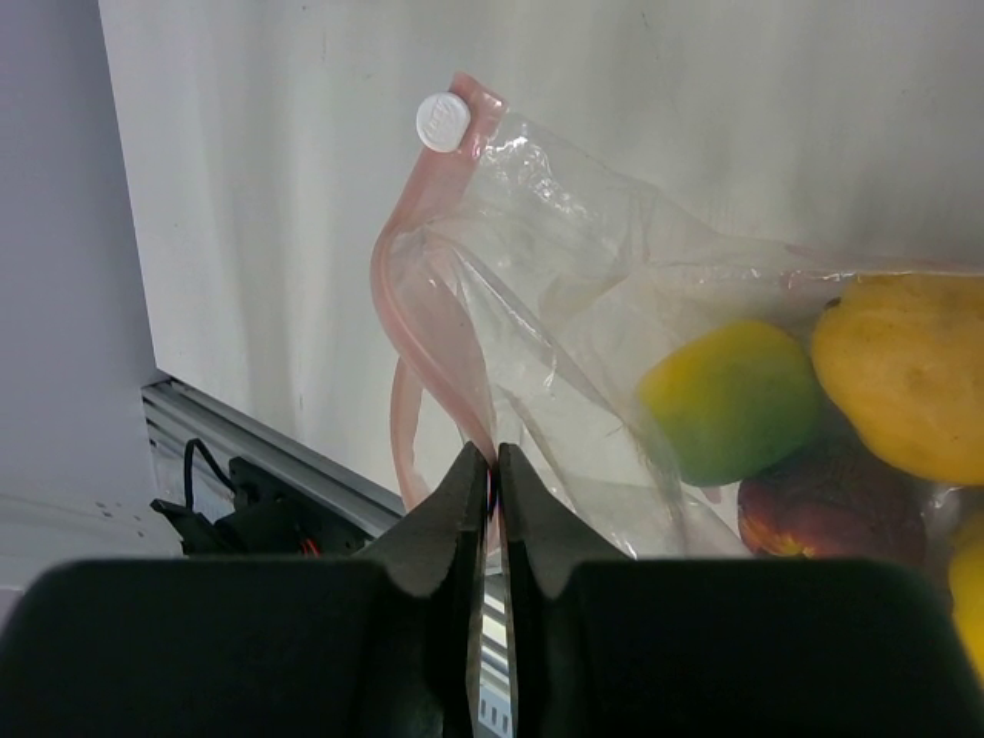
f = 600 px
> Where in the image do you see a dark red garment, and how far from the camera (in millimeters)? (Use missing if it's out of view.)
missing
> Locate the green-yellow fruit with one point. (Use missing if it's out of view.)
(731, 402)
